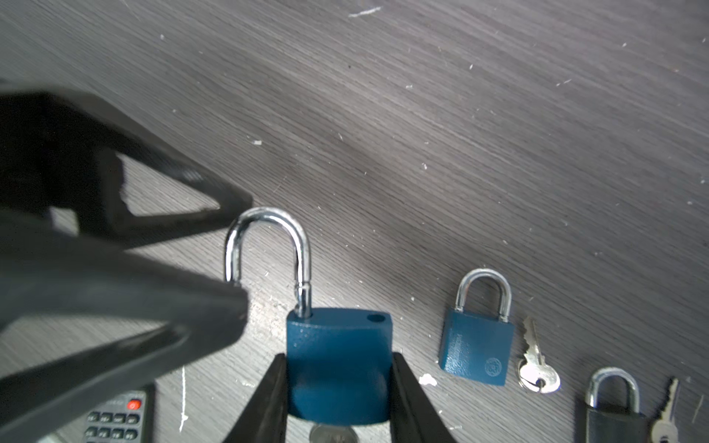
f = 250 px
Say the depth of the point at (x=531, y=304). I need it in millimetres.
157 millimetres

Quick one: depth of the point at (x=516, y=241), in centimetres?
16.0 centimetres

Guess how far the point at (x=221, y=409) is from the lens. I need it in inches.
6.9 inches

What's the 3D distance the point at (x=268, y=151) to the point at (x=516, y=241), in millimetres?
178 millimetres

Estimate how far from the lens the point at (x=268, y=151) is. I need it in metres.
0.181 metres

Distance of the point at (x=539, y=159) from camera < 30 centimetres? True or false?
True

